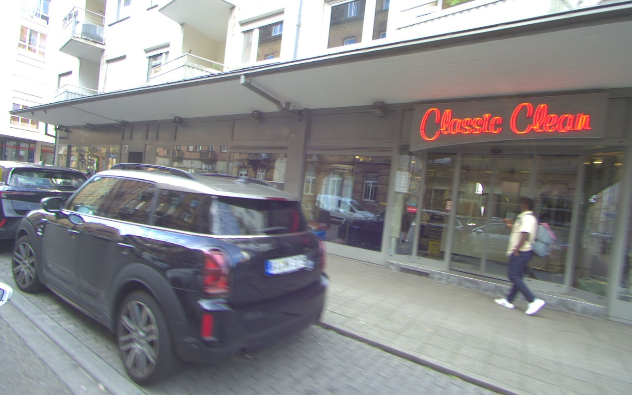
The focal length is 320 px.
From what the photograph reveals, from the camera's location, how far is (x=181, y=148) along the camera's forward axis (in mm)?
13154

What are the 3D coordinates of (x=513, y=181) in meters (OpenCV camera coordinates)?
(5.96, -0.73, 9.90)

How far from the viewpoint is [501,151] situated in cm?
618

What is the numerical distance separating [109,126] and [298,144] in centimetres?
1062

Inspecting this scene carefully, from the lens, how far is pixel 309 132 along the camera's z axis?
26.6ft

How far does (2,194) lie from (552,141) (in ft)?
29.2

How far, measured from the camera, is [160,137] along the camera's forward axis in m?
11.8

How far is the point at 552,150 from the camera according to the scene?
18.7 ft

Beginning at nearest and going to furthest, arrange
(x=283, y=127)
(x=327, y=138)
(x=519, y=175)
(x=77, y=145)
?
1. (x=327, y=138)
2. (x=283, y=127)
3. (x=519, y=175)
4. (x=77, y=145)

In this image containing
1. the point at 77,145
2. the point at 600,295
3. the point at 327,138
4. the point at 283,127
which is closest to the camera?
the point at 600,295

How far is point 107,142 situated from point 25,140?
2119 cm

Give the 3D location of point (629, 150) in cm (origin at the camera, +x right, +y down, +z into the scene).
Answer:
(465, -80, 485)

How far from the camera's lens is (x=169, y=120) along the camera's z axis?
1152 centimetres

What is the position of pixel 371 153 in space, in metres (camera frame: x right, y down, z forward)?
(1.18, -1.11, 7.12)

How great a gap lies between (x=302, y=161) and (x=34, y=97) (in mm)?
29973

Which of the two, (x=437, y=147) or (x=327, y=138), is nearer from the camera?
(x=437, y=147)

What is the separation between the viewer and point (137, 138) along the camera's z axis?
41.7 ft

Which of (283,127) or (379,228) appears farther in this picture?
(283,127)

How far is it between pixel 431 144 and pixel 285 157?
3831 mm

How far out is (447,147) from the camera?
6569 mm

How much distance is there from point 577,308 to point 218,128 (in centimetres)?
950

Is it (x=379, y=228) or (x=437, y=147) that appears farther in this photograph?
(x=379, y=228)

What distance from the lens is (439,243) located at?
32.0 feet
